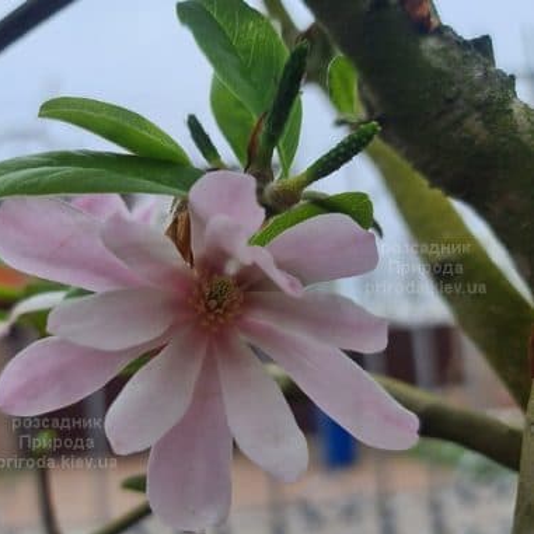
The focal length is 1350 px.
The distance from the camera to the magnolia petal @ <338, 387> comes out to 30 cm.
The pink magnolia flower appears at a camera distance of 31 cm.
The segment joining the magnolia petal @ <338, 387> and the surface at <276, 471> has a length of 2 cm.
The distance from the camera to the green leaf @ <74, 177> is 29 cm.
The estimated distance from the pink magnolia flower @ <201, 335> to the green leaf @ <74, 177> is 5 cm.
